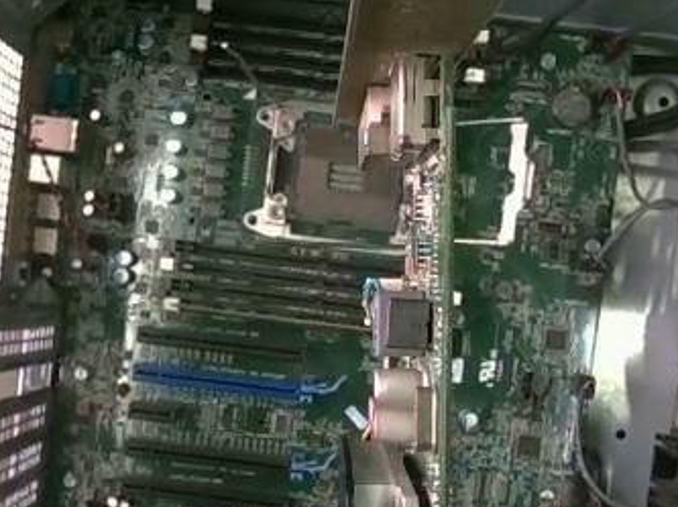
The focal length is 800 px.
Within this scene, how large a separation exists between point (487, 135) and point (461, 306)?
9.2 centimetres

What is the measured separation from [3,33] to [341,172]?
0.572 ft

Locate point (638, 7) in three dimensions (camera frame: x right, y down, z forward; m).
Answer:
(0.144, -0.118, 0.395)

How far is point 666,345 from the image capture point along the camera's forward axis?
439 mm

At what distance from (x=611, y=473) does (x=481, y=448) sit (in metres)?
0.077

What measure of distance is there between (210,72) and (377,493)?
34.4 centimetres

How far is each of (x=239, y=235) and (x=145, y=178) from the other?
59 millimetres

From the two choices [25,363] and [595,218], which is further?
[595,218]

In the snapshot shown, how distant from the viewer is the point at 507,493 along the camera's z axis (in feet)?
1.382

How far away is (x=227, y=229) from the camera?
1.413ft

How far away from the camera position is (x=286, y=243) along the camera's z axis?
42.9 cm

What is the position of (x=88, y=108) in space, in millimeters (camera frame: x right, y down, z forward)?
(-133, -77, 433)

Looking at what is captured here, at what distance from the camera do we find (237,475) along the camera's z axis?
1.386 feet

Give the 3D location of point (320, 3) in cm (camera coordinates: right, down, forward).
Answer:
(-1.0, -13.2, 43.7)

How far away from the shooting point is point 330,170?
0.430m

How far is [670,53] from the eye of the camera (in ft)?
1.461

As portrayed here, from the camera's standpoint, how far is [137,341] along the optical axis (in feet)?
1.383

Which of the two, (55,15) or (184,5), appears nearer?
(55,15)

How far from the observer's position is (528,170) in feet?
1.240

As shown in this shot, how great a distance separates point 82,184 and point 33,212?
0.097ft

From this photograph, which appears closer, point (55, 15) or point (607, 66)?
point (55, 15)
